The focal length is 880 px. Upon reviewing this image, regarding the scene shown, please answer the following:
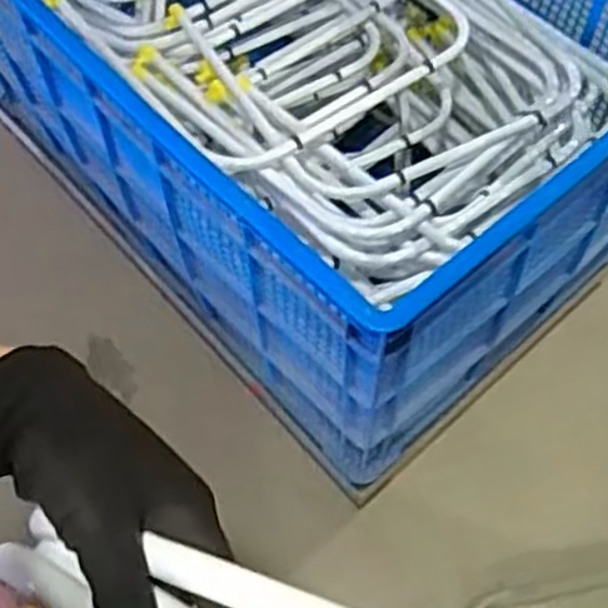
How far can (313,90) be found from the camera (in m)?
1.305

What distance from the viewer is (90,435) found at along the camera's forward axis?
15.46 inches

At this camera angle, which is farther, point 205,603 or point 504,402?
point 504,402

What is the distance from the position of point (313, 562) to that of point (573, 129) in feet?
2.564

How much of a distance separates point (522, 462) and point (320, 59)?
0.765 m

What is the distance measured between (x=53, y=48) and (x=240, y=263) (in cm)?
36.9

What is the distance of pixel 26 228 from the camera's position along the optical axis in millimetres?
2239

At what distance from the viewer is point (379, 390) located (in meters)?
1.048

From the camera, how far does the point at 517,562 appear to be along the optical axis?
4.563 ft

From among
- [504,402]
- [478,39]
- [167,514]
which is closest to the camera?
[167,514]

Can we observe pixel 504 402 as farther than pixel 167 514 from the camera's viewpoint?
Yes

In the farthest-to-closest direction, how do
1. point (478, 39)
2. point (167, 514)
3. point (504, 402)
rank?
point (504, 402)
point (478, 39)
point (167, 514)

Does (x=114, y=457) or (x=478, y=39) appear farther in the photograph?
(x=478, y=39)

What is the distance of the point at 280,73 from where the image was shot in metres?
1.331

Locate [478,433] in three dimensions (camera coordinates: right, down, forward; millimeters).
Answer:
(304, 223, 1526)

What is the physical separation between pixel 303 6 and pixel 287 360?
1.874 feet

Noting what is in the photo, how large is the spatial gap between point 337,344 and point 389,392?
9.0 cm

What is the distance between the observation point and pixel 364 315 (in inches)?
33.57

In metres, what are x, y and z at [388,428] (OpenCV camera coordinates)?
(0.115, 0.167, 1.189)

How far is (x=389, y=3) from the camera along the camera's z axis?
4.458ft

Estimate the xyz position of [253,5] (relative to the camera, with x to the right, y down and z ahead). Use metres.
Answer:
(-0.077, -0.456, 1.315)

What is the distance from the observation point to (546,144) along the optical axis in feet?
4.009

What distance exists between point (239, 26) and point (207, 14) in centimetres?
5.9
